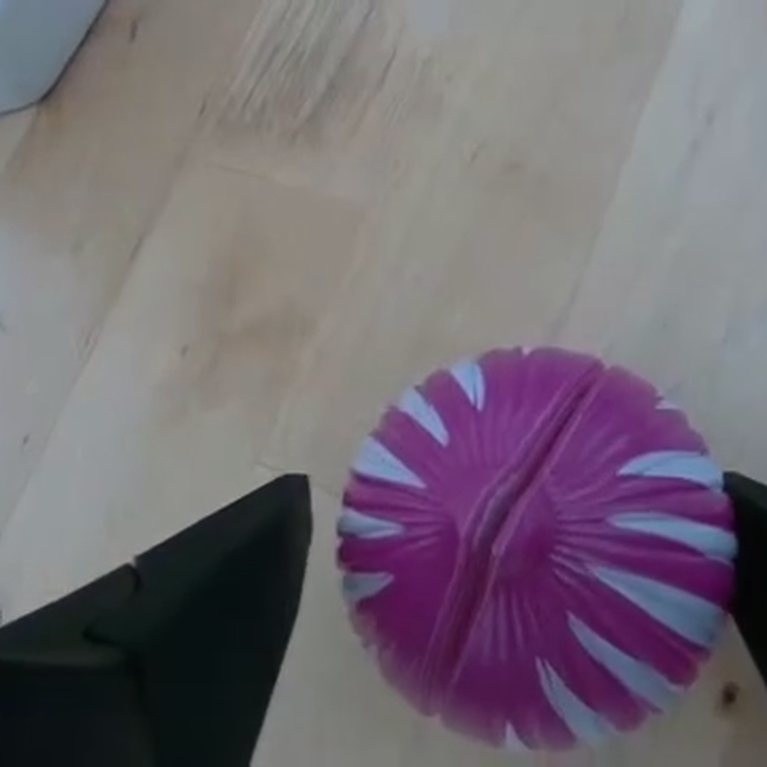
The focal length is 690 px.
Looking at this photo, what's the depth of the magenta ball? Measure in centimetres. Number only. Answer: 8.2
